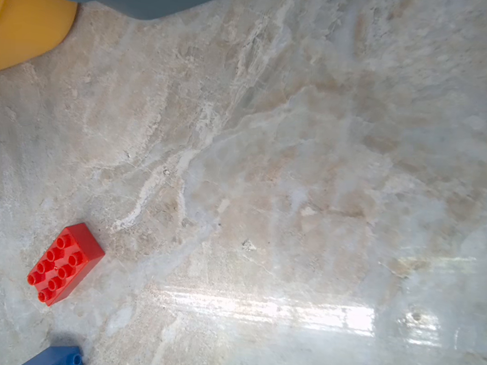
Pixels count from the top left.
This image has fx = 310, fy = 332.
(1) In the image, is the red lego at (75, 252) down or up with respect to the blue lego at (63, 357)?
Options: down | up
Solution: up
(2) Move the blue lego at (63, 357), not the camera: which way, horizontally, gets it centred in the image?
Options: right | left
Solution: right
